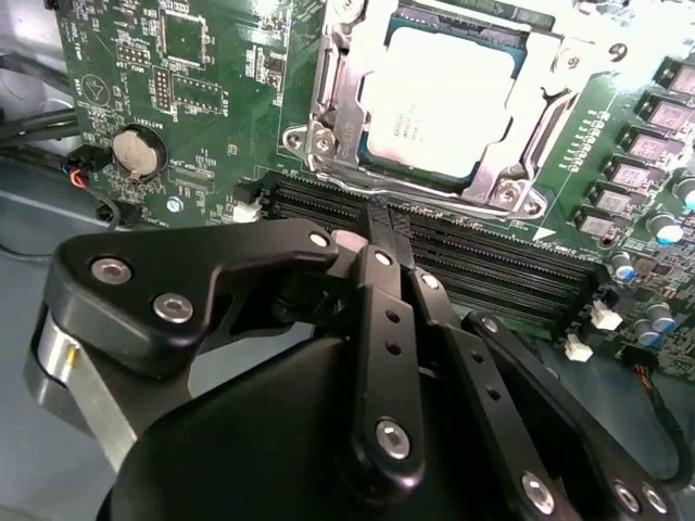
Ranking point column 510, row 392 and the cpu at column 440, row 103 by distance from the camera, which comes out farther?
the cpu at column 440, row 103

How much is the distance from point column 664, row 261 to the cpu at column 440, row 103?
107 mm

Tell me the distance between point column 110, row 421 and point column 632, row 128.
162 mm

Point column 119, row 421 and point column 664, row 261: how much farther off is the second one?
99 mm

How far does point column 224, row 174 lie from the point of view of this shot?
183 mm

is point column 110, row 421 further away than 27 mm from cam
yes

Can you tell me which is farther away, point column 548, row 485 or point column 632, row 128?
point column 632, row 128

